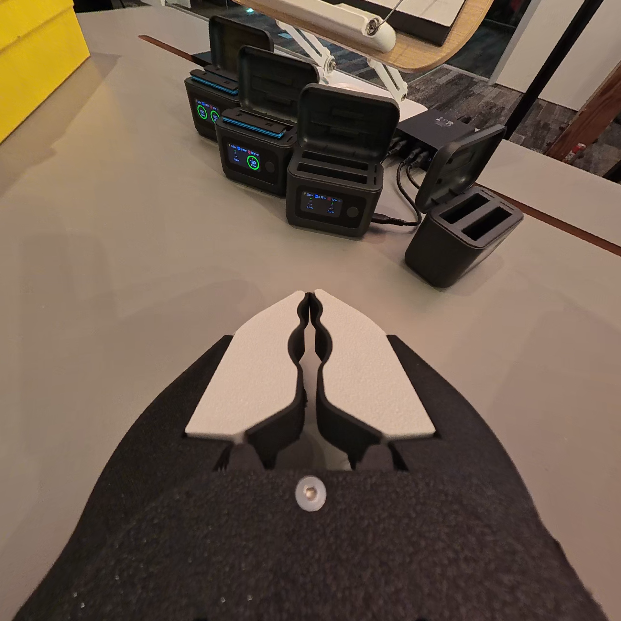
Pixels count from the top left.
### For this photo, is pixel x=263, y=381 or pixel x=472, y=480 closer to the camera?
Pixel x=472, y=480.

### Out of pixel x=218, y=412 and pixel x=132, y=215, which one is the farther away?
Pixel x=132, y=215.

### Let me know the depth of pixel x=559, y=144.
181.8 cm.

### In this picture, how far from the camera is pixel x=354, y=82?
44.0 cm.

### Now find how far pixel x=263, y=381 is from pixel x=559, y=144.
273.8 cm.

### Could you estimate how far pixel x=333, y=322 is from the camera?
10.2 cm.

